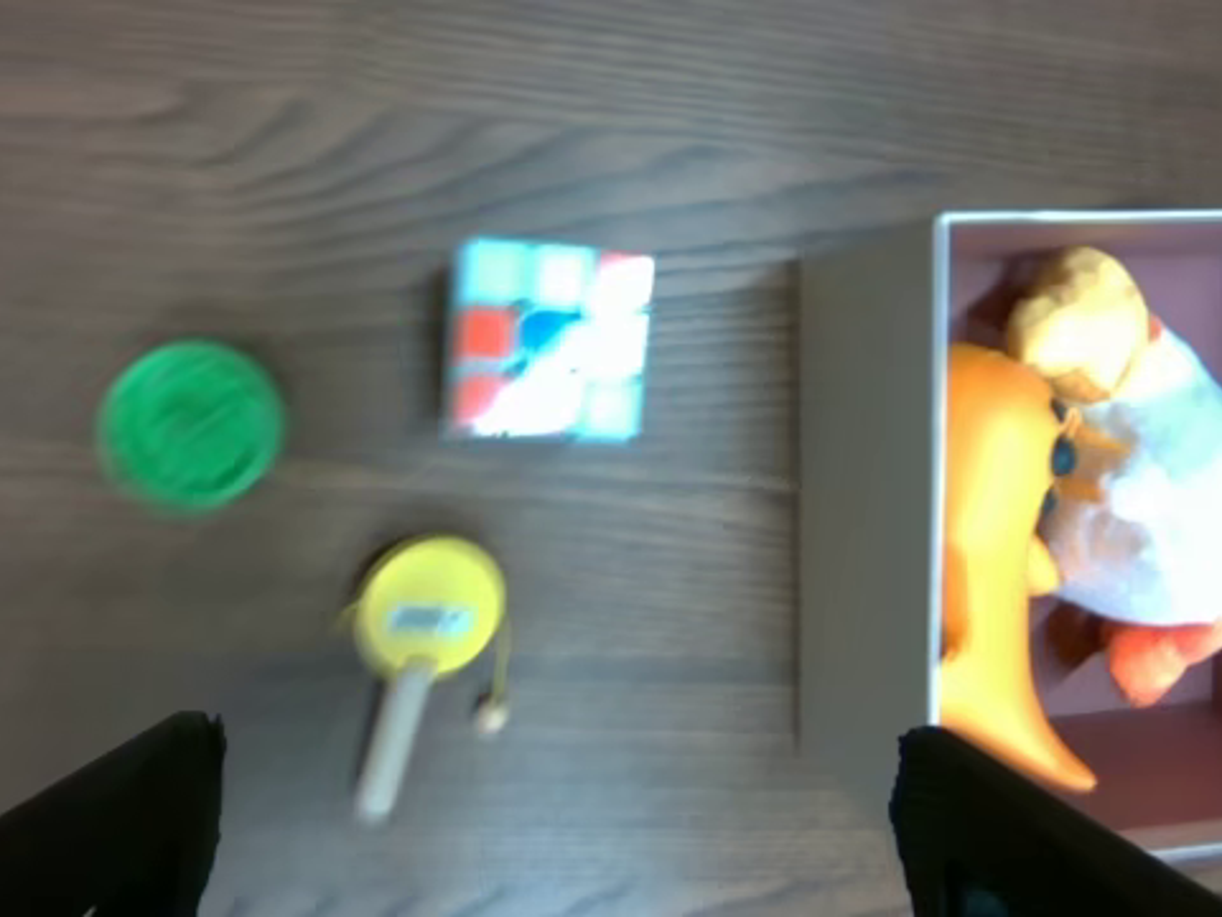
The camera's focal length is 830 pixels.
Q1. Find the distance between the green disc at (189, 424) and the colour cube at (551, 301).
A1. The estimated distance from the colour cube at (551, 301) to the green disc at (189, 424) is 12.2 centimetres.

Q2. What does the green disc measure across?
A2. The span of the green disc from edge to edge is 5.5 centimetres.

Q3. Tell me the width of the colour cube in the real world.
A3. The real width of the colour cube is roughly 5.7 centimetres.

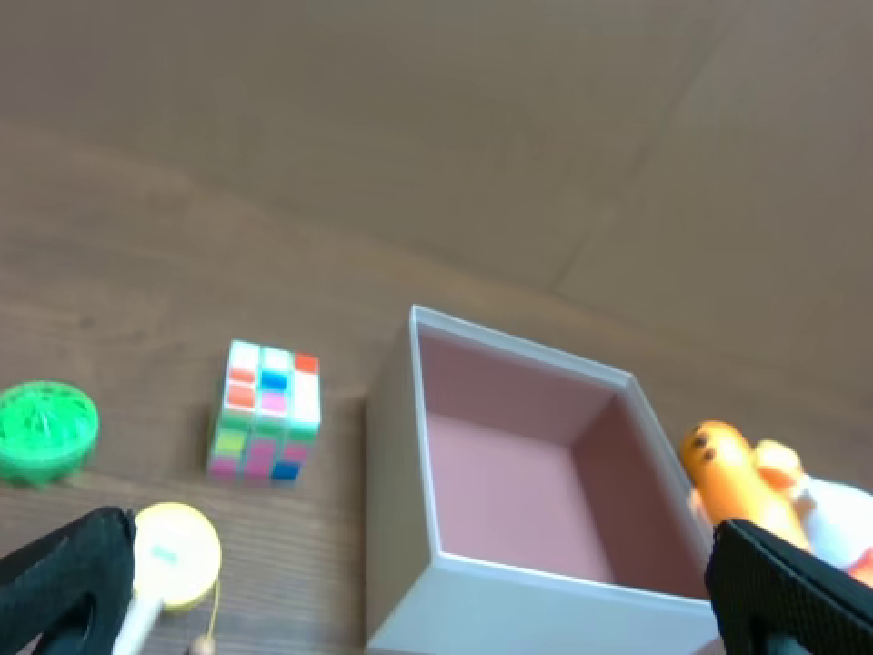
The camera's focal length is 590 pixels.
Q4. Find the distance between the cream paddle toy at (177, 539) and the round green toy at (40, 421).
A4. The estimated distance from the round green toy at (40, 421) to the cream paddle toy at (177, 539) is 9.6 centimetres.

